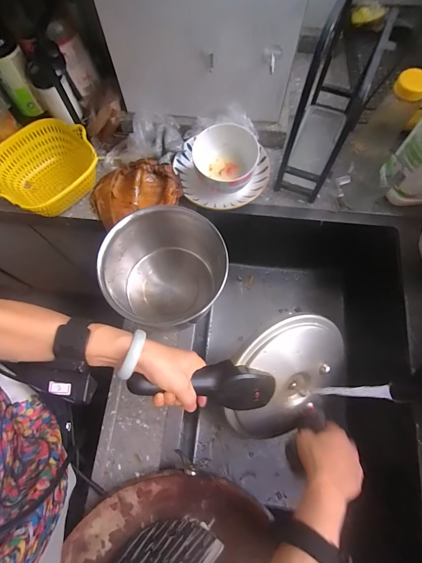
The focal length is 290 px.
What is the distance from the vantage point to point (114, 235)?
43.4cm

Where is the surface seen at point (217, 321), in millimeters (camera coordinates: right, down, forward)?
(15, 100, 712)

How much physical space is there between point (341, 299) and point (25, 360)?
0.660 metres

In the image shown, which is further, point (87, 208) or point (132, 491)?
point (87, 208)

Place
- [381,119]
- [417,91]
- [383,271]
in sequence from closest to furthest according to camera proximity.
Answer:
[417,91] → [381,119] → [383,271]

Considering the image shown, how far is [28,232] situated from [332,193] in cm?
76.9

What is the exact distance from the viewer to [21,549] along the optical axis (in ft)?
0.605

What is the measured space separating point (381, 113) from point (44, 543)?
73.6 centimetres

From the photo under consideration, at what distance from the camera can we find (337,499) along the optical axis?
0.314 m

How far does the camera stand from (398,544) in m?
0.412

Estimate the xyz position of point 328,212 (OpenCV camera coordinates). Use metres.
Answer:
(0.226, -0.132, 0.578)

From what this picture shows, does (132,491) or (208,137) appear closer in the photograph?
(132,491)

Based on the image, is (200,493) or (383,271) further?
(383,271)

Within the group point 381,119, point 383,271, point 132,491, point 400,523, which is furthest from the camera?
point 383,271

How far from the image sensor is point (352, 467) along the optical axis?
0.359 metres

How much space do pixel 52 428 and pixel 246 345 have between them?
0.255 metres

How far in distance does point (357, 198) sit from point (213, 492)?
21.08 inches

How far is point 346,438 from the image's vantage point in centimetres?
38.5

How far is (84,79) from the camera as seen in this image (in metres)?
0.593

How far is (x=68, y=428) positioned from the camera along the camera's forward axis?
0.422 meters

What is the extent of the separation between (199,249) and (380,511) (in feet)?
1.663

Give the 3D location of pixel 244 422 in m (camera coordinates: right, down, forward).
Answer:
(0.053, 0.224, 0.457)

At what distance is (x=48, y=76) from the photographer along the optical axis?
53.9cm
